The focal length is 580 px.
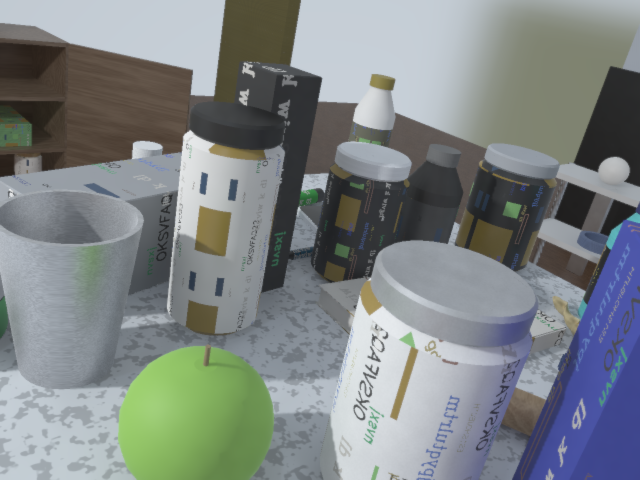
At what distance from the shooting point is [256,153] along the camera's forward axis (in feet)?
1.158

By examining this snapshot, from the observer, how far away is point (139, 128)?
1.791 metres

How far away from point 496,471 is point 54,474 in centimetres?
23.6

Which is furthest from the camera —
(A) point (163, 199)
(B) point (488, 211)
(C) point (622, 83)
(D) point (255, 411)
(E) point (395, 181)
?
(C) point (622, 83)

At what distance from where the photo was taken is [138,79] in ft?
5.687

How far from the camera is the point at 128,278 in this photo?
324mm

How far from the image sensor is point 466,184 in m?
4.264

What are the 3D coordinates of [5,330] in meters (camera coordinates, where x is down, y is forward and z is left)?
(0.056, 0.357, 0.193)

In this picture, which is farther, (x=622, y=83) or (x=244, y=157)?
(x=622, y=83)

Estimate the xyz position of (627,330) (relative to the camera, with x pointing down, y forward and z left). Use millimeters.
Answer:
(33, 210, -111)

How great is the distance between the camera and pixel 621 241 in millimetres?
244

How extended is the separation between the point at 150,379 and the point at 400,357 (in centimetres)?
11.1

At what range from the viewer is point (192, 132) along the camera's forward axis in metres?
0.363

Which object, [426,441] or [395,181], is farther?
[395,181]

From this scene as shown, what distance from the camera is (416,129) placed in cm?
579.7

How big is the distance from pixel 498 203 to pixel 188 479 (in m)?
0.424

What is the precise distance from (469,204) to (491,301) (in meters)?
0.375
